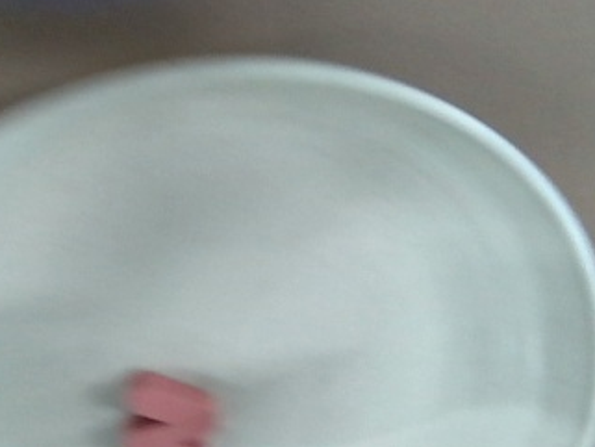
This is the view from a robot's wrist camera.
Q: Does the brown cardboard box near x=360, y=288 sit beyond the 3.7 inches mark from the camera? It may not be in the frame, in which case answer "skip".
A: skip
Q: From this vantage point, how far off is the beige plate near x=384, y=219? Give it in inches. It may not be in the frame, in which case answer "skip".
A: 7.0 inches.
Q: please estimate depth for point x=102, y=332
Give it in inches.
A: 6.7 inches.
